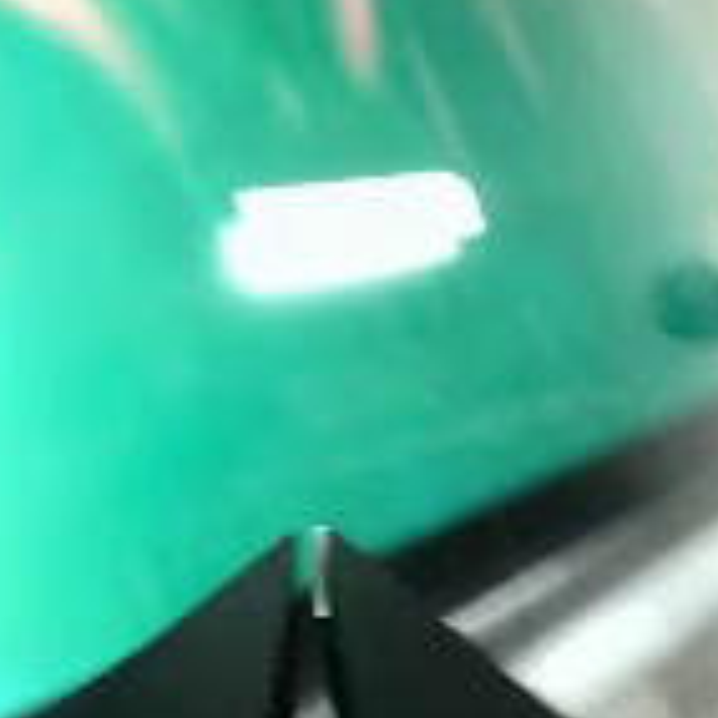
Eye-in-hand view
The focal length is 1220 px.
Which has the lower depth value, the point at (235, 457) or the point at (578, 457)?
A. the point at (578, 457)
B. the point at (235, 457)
B
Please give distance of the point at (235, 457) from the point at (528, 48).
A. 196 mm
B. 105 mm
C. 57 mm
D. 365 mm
D
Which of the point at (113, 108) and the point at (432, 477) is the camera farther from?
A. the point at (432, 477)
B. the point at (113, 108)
A
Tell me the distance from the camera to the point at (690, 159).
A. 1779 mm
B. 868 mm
B
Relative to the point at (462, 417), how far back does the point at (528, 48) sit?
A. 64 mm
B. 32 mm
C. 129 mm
C
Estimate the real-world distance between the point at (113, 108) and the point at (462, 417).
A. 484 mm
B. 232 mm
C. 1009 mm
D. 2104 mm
B
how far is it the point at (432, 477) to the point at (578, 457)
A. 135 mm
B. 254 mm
A
